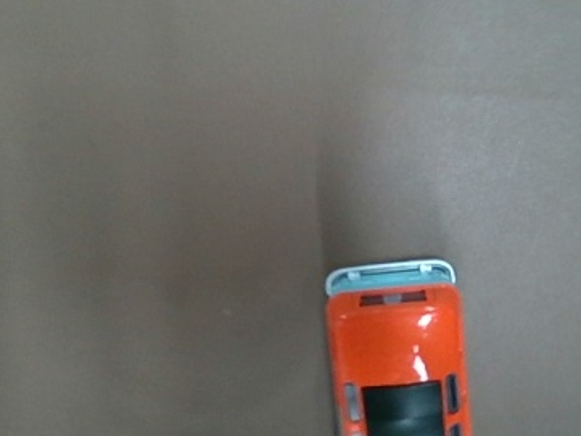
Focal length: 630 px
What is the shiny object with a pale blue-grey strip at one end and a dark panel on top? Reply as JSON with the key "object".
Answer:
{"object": "toy vehicle"}
ok so point 494,271 and the bus at 404,427, which one is further away from the camera in this shot
Answer in a sentence.
Answer:
My answer is point 494,271.
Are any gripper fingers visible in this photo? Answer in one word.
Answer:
No
How much distance separates the camera from point 342,288 (centimetres)? Tell me briefly.
Answer:
Looks like 23.9 centimeters.
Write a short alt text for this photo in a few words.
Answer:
Orange-red toy vehicle on a plain brownish surface
i need the depth for point 536,394
Give it in centimetres. Tell me briefly.
Answer:
Close to 24.4 centimeters.
